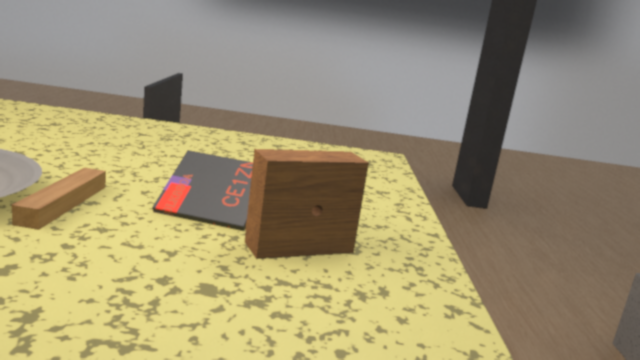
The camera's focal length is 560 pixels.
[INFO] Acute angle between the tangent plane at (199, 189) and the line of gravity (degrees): 61°
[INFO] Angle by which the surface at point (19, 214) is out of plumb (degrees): 0°
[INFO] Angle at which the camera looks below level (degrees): 17°
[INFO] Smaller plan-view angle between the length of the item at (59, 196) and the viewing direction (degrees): 3°
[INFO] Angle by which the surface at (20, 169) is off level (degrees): 23°
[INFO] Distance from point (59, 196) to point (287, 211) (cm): 19.1 cm
